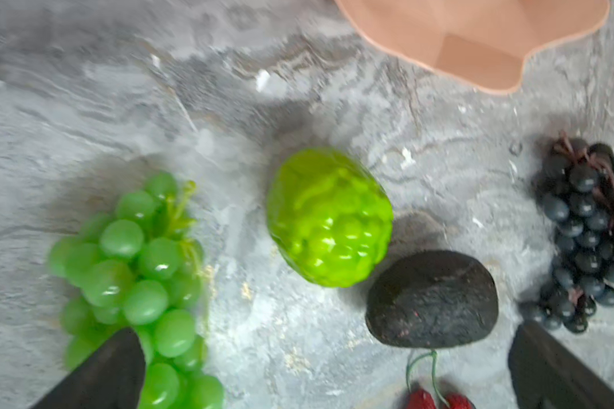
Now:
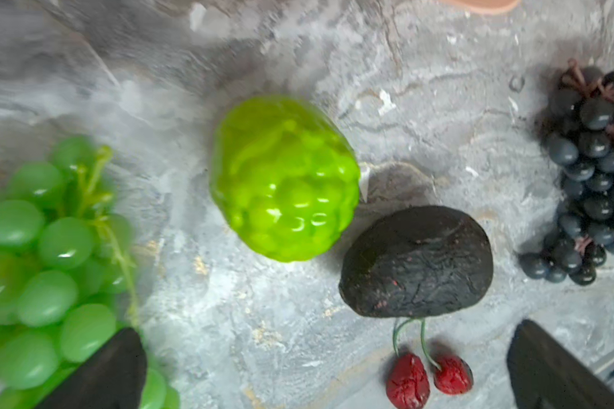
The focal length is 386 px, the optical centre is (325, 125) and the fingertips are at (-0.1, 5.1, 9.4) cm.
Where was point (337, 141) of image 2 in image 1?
[377, 187]
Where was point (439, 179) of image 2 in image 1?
[449, 228]
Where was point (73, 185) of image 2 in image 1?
[161, 211]
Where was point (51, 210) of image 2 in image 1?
[146, 231]
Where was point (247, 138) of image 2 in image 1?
[308, 180]
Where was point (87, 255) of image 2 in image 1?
[174, 270]
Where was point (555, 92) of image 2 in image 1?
[548, 158]
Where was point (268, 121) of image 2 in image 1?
[323, 168]
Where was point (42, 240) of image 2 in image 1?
[143, 254]
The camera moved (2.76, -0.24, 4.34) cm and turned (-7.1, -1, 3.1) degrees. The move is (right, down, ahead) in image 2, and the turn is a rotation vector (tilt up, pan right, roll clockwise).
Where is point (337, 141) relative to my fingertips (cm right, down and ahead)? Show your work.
Match in image 1: (377, 187)
Lens distortion: small
With the camera's turn undone = (377, 187) rotated by (7.1, 1, -3.1) degrees = (385, 136)
Shift in x = 385 - 337 = 48 px
Pixels from centre = 385 - 325 = 60 px
Depth = (focal length × move right - pixels from centre × move ahead) / shift = (386 × 2.76 - 60 × 4.34) / 48 = (1065.36 - 260.4) / 48 = 804.96 / 48 = 16.8 cm
Right of the camera = (x - centre x) × depth / focal length = (337 - 325) × 16.8 / 386 = 0.5 cm
Down from the camera = (y - centre y) × depth / focal length = (141 - 125) × 16.8 / 386 = 0.7 cm
Offset = (right, down, depth) - fingertips = (0.5, 0.7, 16.8) - (-0.1, 5.1, 9.4) = (0.6, -4.4, 7.4) cm
Between the fingers? no
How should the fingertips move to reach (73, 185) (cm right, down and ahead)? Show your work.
Match in image 1: (161, 211)
Lens distortion: small
With the camera's turn undone = (161, 211) rotated by (7.1, 1, -3.1) degrees = (176, 170)
Shift in x = 176 - 73 = 103 px
Pixels from centre = 176 - 325 = -149 px
Depth = (focal length × move right - pixels from centre × move ahead) / shift = (386 × 2.76 - (-149) × 4.34) / 103 = (1065.36 - (-646.66)) / 103 = 1712.02 / 103 = 16.6 cm
Right of the camera ≈ -10.8 cm
Down from the camera ≈ 2.4 cm
Offset = (right, down, depth) - fingertips = (-10.8, 2.4, 16.6) - (-0.1, 5.1, 9.4) = (-10.7, -2.7, 7.2) cm
Between the fingers? no
